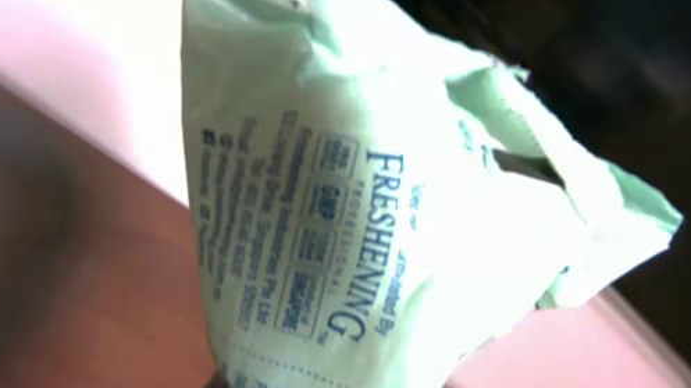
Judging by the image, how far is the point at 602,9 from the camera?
14.08 inches

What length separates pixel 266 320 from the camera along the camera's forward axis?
0.06 meters

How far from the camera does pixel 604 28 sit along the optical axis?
1.198 feet

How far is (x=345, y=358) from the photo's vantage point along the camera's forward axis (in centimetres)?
6.1

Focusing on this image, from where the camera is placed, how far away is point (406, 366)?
2.35 inches

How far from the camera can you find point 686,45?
359 millimetres

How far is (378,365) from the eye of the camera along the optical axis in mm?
60
